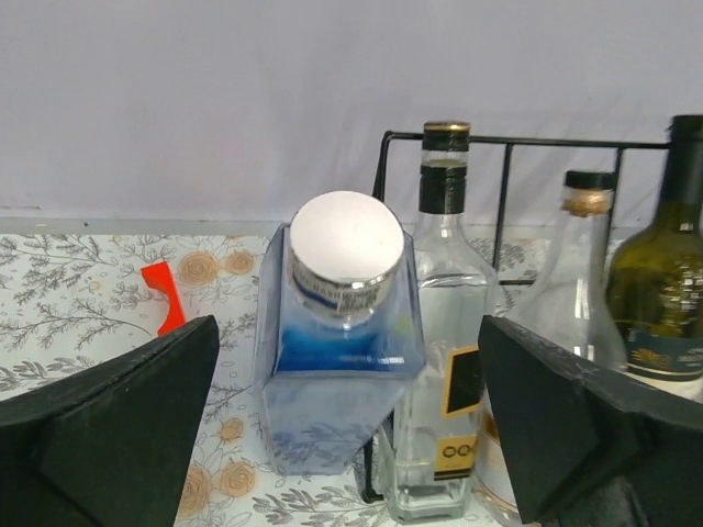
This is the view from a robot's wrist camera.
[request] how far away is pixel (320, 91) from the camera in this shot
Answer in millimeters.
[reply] Around 375 mm.
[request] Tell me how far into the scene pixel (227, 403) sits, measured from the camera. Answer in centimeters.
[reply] Around 40.8 cm.
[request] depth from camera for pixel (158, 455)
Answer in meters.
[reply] Around 0.105 m.
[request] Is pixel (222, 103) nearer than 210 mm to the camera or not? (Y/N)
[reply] N.
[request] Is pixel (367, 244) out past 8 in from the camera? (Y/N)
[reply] N.
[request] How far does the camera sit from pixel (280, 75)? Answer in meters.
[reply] Around 0.359 m.
